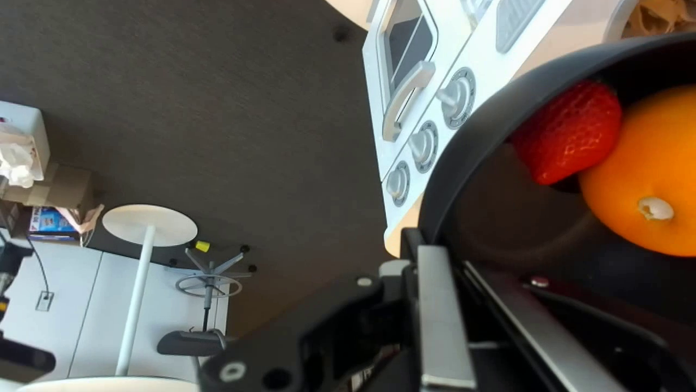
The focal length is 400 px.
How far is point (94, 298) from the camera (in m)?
2.760
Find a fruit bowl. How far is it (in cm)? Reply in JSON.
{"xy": [518, 225], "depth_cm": 21.9}
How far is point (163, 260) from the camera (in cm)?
314.7
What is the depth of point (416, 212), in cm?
46.6
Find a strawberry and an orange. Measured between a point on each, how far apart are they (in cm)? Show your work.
Strawberry: pixel (564, 140), depth ≈ 16.8 cm
Orange: pixel (639, 187), depth ≈ 17.5 cm
Offset in the image plane ≈ 4.1 cm
Depth offset = 17.5 - 16.8 = 0.7 cm
Straight-line distance = √(offset in the image plane² + depth offset²) = √(4.1² + 0.7²) = 4.2 cm
